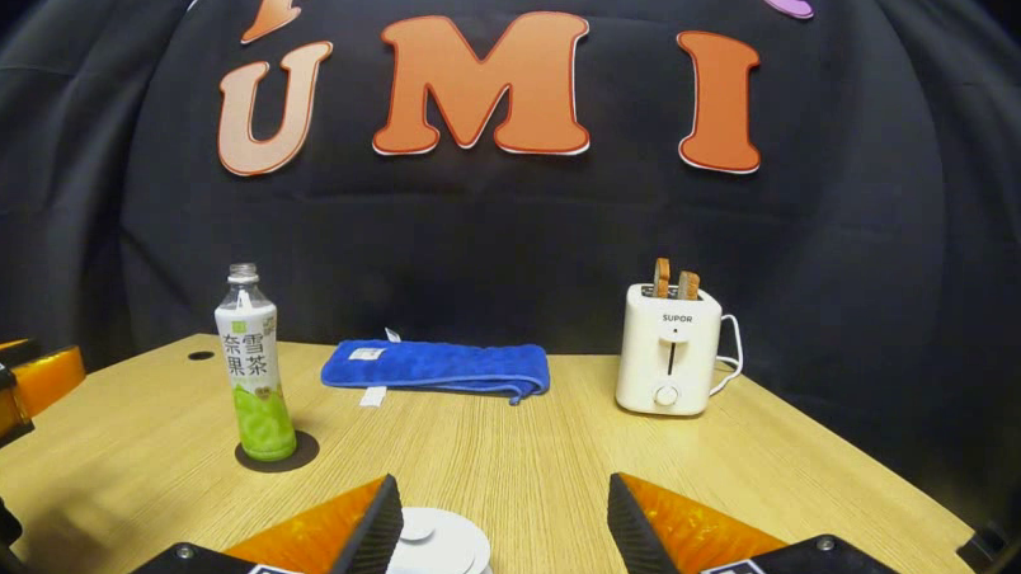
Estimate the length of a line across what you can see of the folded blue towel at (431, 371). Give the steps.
True size ≈ 35.2 cm
Edges: (323, 369), (549, 375)
Size in pixels = sqrt((549 - 323)^2 + (375 - 369)^2) = 226 px
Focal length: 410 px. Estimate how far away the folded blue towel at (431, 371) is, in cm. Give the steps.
Depth = focal length * true size / size in pixels = 410 * 35.2 / 226 = 63.9 cm
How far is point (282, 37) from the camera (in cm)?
61.9
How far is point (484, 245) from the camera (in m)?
0.722
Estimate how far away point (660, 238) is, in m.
0.688
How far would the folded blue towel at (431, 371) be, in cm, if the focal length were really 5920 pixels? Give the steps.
Depth = focal length * true size / size in pixels = 5920 * 35.2 / 226 = 922.1 cm
